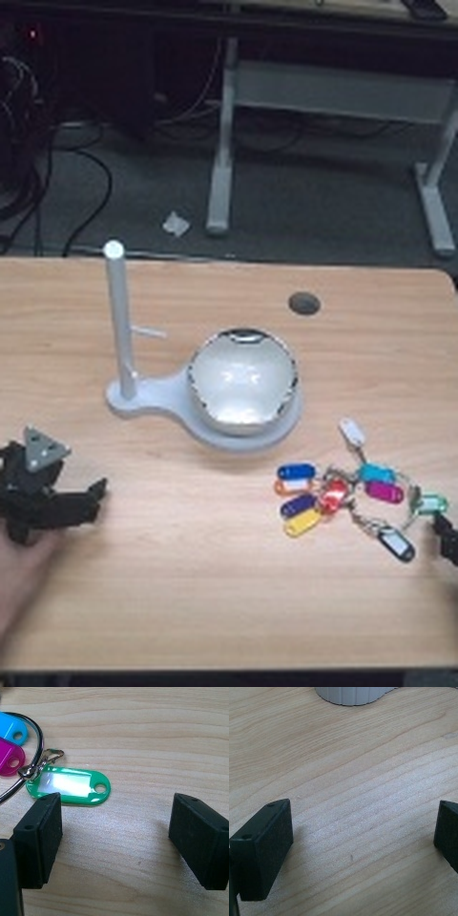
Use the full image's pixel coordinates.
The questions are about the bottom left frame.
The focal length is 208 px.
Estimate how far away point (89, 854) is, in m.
0.106
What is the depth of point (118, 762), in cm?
13.2
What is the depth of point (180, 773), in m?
0.129
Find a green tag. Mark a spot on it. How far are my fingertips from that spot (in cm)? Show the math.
Where the fingertips would meet: pixel (115, 813), depth ≈ 11.2 cm
Green tag: pixel (69, 786), depth ≈ 11.7 cm
Ahead = object depth - fingertip depth = 11.7 - 11.2 = 0.5 cm
Right of the fingertips ≈ -2.5 cm
Down from the fingertips ≈ -1.5 cm
Straight-line distance = √(ahead² + right² + down²) = √(0.5² + (-2.5)² + (-1.5)²) = 3.0 cm
